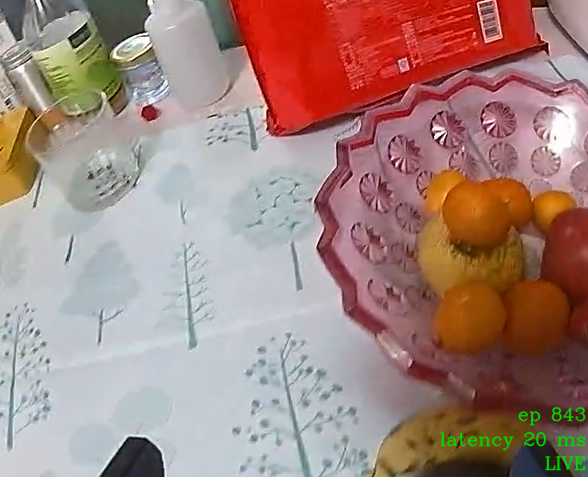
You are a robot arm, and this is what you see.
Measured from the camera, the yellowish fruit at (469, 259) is 11 inches away.
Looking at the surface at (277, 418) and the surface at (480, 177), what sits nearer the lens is the surface at (277, 418).
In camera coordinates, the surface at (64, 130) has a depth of 19 inches.
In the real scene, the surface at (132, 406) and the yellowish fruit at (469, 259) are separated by 10 inches, point to point.
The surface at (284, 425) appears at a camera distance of 12 inches.
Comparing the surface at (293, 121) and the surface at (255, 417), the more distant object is the surface at (293, 121).
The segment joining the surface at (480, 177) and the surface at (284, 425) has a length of 9 inches.
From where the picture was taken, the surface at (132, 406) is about 13 inches away.
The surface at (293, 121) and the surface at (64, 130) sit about 9 inches from each other.
